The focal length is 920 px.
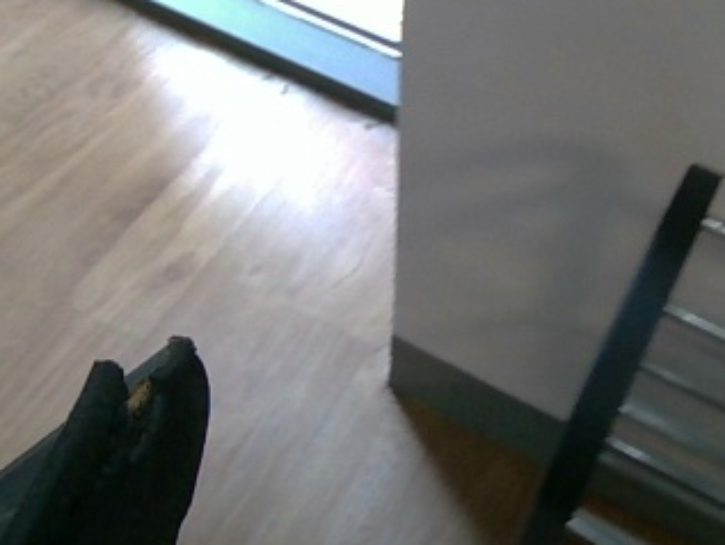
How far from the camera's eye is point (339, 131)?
113.5 cm

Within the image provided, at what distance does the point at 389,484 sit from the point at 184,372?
804 mm

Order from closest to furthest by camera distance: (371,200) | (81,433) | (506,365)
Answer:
(81,433)
(506,365)
(371,200)

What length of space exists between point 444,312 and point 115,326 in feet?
1.324

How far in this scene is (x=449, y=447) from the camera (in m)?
0.897

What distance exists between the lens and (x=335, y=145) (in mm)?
1123

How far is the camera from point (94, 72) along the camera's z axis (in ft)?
3.883

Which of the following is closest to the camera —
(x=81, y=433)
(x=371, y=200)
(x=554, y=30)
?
(x=81, y=433)

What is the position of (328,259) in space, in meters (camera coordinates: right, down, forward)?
(-0.036, -0.015, 1.027)

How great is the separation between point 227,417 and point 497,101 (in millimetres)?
513

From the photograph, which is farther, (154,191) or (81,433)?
(154,191)

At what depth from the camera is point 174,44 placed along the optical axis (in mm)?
1213

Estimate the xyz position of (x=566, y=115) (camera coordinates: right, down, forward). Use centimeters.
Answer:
(11.2, -8.6, 49.0)

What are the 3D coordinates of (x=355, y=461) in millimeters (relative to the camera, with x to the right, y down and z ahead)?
(-4, 176, 891)

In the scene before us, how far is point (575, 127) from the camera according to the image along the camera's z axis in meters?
0.491

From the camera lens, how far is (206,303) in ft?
3.270

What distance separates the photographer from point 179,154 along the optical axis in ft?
3.650

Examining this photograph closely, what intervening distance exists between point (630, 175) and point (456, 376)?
372 mm

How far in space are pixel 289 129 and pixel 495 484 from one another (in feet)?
1.658

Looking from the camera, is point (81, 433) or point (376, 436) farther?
point (376, 436)

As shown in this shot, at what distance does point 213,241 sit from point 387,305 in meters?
0.210

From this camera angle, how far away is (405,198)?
648 mm

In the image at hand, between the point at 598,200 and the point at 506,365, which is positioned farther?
the point at 506,365
